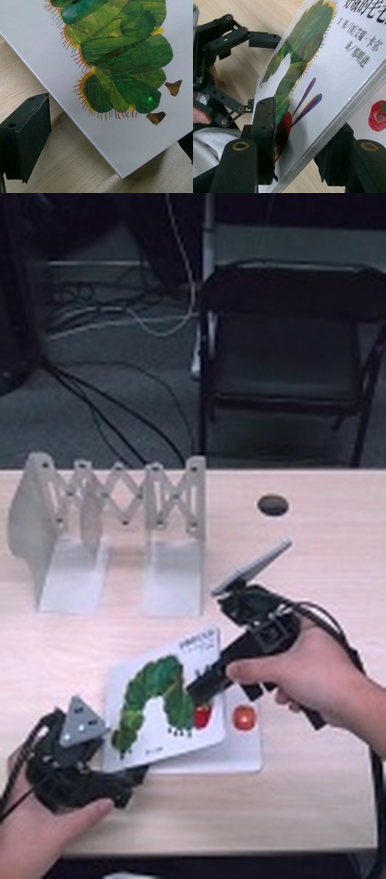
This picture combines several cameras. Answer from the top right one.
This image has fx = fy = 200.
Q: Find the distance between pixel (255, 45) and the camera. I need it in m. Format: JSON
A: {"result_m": 0.239}
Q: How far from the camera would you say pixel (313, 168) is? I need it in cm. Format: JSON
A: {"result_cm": 21.9}
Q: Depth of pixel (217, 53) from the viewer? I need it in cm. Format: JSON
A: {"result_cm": 21.6}
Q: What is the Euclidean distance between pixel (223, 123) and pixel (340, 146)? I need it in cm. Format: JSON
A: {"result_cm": 15.7}
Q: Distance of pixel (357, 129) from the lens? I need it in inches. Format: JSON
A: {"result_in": 7.8}
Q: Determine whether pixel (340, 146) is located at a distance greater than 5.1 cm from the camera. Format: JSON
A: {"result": true}
